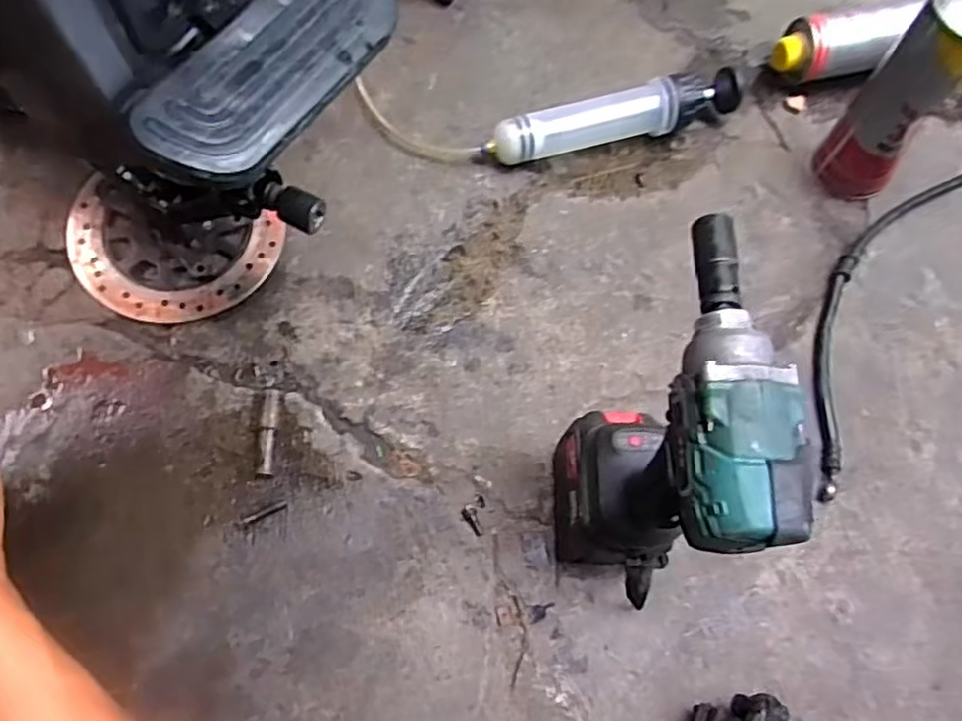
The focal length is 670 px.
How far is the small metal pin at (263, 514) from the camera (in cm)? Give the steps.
Edge pixels: (238, 527), (288, 501)
Actual size ≈ 5.0 cm
Size in the image = √((288 - 238)² + (527 - 501)²) = 56 px
Distance from the camera = focal length · actual size / size in the image = 670 · 5.0 / 56 = 59.8 cm
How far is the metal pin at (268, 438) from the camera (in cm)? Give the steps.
Edge pixels: (272, 388), (261, 478)
Actual size ≈ 8.3 cm
Size in the image = √((272 - 261)² + (478 - 388)²) = 91 px
Distance from the camera = focal length · actual size / size in the image = 670 · 8.3 / 91 = 61.1 cm
